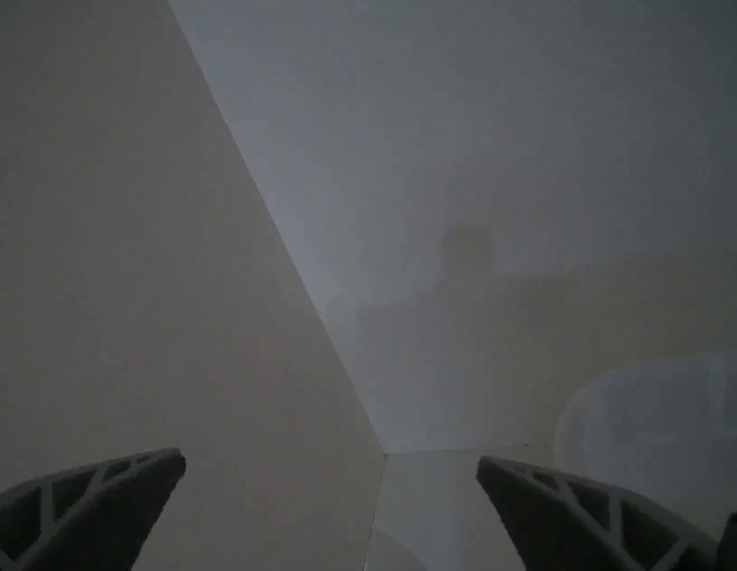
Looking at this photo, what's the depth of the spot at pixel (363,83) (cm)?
28.8 centimeters
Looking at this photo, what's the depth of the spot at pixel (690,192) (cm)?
29.0 centimeters
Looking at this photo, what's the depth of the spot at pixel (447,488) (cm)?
43.0 centimeters
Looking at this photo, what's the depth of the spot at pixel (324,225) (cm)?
34.5 centimeters
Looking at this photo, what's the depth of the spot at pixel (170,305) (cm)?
22.7 centimeters
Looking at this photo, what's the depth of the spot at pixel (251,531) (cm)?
24.8 centimeters
